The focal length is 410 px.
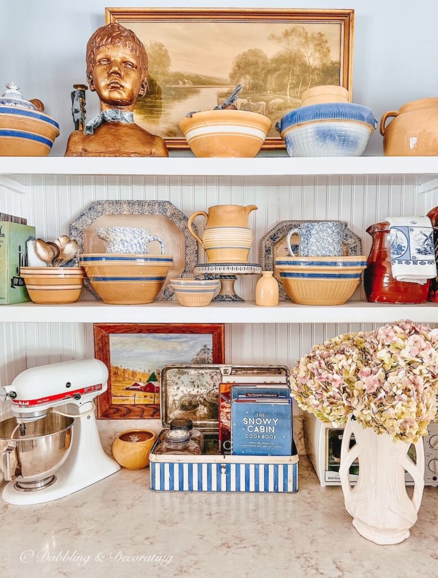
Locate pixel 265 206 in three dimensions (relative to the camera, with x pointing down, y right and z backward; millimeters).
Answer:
(-234, 133, -1173)

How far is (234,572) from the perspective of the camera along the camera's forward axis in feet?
2.43

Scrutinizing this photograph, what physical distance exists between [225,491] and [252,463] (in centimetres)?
10

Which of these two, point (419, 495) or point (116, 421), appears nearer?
point (419, 495)

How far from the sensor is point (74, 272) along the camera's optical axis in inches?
40.1

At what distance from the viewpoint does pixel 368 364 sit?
2.61 feet

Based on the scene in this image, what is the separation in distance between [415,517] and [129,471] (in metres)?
0.68

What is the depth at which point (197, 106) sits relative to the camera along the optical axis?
112cm

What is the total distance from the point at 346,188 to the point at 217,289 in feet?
1.58

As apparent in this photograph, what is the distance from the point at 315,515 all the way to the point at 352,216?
77cm

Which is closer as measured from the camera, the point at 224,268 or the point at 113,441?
the point at 224,268

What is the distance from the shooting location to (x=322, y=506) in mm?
931

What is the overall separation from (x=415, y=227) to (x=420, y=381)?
40 centimetres

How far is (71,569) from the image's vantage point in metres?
0.75

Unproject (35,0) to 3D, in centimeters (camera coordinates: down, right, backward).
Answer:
(-78, -50, -112)

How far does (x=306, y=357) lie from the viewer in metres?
0.86

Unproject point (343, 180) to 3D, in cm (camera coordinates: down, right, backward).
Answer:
(-29, 34, -111)

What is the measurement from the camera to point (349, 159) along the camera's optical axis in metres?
0.91

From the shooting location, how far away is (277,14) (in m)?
1.09

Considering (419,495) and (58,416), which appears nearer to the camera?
(419,495)

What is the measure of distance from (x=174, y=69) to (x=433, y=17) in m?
0.71
